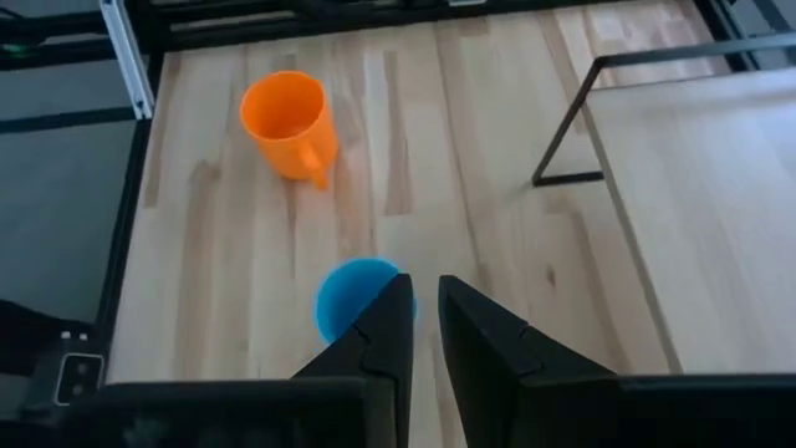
I want the one farther from the camera, the blue cup or the orange mug. Reply in plain English.

The more distant is the orange mug.

I'd like to know the width of the orange mug. Reply in plain English.

Roughly 3.1 inches.

How much length does the orange mug have? Reply in plain English.

Probably 4.5 inches.

i need the depth for the shelf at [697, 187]
Reply in plain English.

Its depth is about 10.9 inches.

How far is the shelf from the orange mug at [286, 118]? Reply in plain English.

They're about 15.1 inches apart.

